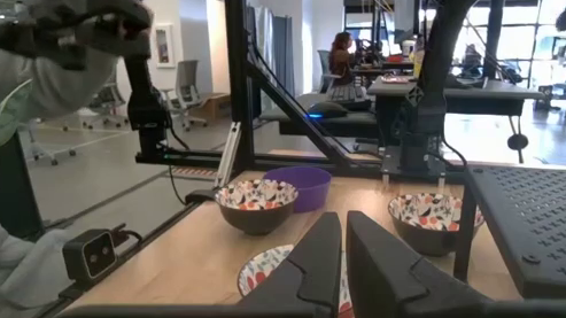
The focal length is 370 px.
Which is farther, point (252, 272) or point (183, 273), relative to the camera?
point (183, 273)

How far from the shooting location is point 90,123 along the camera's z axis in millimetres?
4856

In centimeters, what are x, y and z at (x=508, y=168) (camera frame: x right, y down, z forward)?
(23.2, 0.9, 36.8)

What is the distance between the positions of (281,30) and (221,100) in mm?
1324

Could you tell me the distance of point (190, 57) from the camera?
14.980 feet

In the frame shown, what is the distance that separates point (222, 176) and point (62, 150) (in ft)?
12.90

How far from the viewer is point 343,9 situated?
15.120 ft

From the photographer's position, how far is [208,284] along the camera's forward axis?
43.0 centimetres

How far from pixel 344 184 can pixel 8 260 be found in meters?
0.58

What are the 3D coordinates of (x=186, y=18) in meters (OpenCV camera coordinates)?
(-1.111, -1.626, 4.427)

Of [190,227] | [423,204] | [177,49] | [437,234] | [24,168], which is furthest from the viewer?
[177,49]

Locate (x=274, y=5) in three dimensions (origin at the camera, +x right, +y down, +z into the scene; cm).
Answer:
(-9.6, -199.6, 487.7)

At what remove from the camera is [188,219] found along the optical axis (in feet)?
1.96

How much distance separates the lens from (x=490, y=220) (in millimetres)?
266

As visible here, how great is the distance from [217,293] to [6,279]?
38.7 centimetres

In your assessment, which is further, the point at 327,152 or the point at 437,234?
the point at 327,152

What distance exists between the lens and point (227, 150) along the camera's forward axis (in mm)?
778

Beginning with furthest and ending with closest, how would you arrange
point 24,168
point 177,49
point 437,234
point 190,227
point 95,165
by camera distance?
point 177,49 > point 95,165 > point 24,168 > point 190,227 > point 437,234

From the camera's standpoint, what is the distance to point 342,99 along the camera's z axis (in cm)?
121.3

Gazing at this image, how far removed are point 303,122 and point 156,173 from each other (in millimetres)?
3040

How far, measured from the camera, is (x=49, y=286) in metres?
0.61

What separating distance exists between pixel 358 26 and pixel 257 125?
4140mm

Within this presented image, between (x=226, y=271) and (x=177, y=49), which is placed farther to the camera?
(x=177, y=49)
